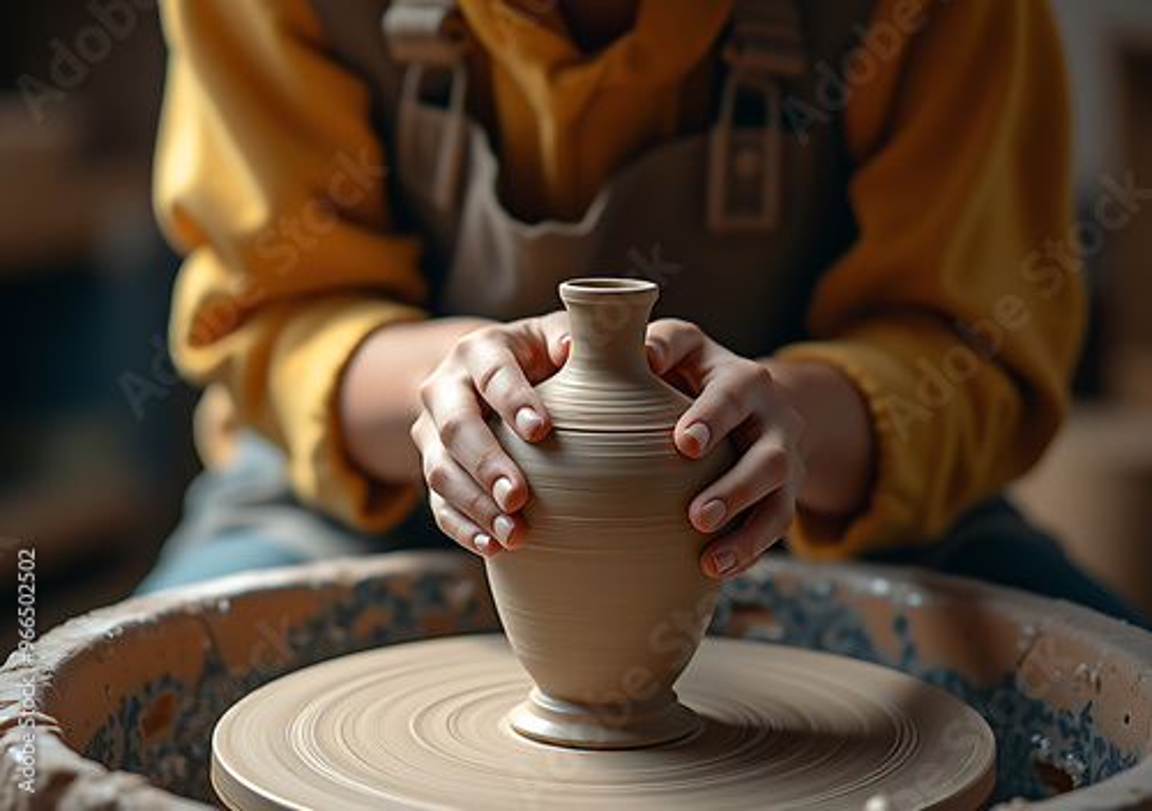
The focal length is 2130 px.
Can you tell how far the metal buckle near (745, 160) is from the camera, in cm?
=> 112.8 centimeters
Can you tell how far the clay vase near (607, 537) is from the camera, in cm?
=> 85.7 centimeters
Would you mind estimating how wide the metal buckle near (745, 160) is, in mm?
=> 38 millimeters
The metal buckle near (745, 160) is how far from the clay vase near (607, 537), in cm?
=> 33.6 centimeters
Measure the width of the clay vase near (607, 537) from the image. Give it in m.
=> 0.087 meters
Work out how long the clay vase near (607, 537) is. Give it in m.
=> 0.191 meters
